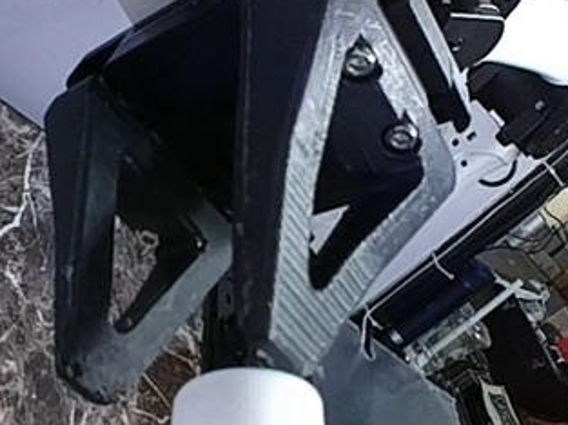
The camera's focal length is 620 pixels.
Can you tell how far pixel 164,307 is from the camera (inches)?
5.7 inches.
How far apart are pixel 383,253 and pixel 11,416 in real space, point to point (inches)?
13.5 inches.
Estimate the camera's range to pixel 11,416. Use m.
0.375 metres.
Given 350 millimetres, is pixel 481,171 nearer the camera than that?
No.
